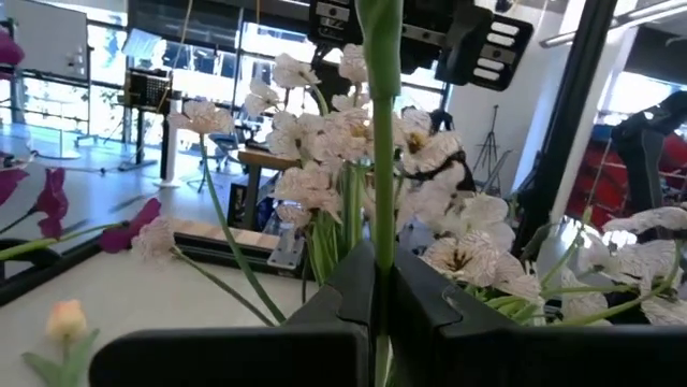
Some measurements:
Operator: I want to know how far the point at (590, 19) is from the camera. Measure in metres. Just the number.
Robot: 0.529
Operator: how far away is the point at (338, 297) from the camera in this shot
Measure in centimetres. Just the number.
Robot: 6.9
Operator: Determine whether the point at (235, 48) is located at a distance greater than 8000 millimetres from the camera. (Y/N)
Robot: N
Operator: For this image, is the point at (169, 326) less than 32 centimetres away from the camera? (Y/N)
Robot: N
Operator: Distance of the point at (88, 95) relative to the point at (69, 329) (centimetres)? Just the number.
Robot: 436.0
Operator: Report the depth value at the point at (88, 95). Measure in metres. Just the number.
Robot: 3.734
